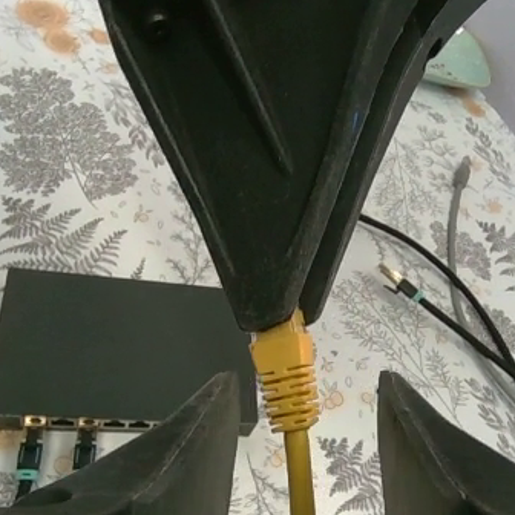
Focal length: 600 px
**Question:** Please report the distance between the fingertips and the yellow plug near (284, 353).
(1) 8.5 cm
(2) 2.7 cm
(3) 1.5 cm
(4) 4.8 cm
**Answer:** 3

